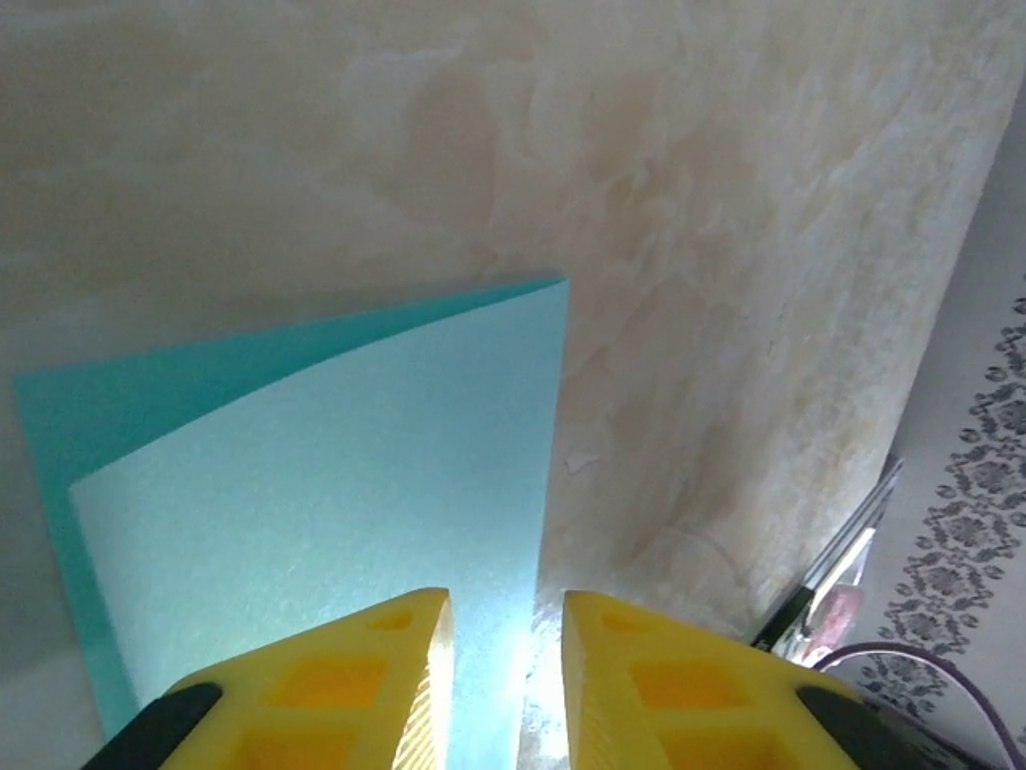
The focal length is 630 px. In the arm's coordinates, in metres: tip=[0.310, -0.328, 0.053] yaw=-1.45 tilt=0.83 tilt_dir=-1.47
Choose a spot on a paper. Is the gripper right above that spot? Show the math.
Paper: pixel (382, 472)
Spot straight below the gripper: (360, 515)
Error right in the image ≈ 0.006 m
Error up in the image ≈ 0.007 m
Image right, in the arm's axes = (cos(yaw), sin(yaw)) = (cos(-1.45), sin(-1.45)) = (0.121, -0.993)
Image up, in the arm's axes = (-sin(yaw), cos(yaw)) = (0.993, 0.121)
Move = error right × image right + error up × image up = 0.006 × (0.121, -0.993) + 0.007 × (0.993, 0.121) = (0.008, -0.005) m
New position = tip + move = (0.310, -0.328) + (0.008, -0.005) = (0.318, -0.333) m
Length of the move = √(0.008² + (-0.005)²) = 0.009 m
Lined up (within 0.02 m)? 0.009 < 0.02, so yes
